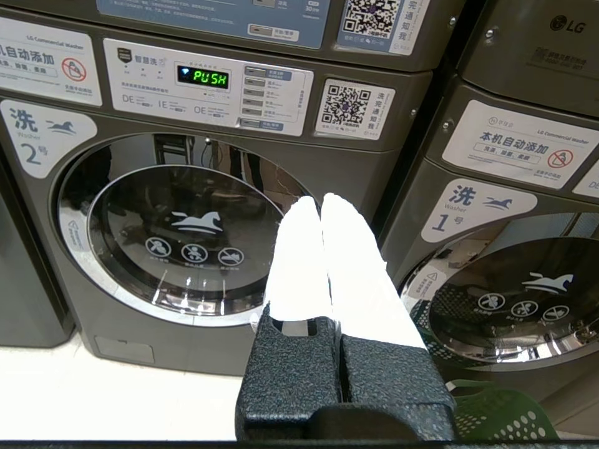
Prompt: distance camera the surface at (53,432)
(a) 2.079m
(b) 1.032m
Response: b

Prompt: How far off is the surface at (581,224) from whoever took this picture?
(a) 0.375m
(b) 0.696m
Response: b

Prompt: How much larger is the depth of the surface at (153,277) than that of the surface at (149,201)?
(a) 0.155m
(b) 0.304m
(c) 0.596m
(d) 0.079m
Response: a

